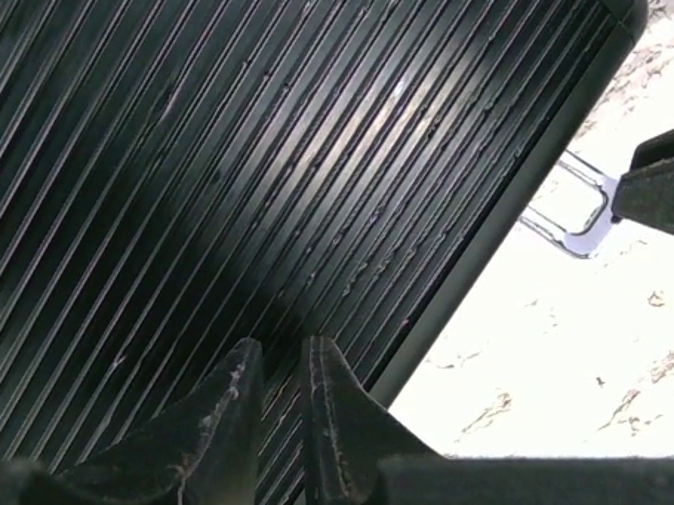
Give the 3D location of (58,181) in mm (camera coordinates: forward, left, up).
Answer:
(121, 53, 14)

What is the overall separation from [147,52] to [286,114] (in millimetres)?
30

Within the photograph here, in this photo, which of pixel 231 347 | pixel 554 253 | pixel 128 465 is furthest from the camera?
pixel 554 253

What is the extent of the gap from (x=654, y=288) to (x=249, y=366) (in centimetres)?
24.0

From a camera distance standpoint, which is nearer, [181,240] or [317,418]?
[317,418]

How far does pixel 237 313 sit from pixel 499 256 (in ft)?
0.465

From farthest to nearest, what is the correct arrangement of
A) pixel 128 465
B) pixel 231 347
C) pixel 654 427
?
pixel 654 427 → pixel 231 347 → pixel 128 465

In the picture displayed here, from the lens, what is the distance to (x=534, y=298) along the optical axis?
27.1cm

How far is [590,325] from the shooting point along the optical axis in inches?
11.51

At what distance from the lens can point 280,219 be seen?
0.459ft

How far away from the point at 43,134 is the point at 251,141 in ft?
0.129

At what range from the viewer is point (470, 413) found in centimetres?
28.2

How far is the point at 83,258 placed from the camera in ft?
0.419

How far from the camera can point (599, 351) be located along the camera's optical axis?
0.302 metres

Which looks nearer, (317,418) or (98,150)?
(317,418)

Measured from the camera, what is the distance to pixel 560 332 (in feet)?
0.939

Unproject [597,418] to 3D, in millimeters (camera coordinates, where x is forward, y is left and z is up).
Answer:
(320, -129, -83)

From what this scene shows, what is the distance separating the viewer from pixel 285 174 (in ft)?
0.448

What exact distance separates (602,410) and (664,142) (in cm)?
18.8

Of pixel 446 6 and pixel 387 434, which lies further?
pixel 446 6

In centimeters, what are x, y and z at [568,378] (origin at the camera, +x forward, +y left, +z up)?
(30.0, -10.7, -5.9)

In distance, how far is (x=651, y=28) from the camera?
0.807 ft

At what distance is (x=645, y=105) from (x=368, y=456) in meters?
0.230
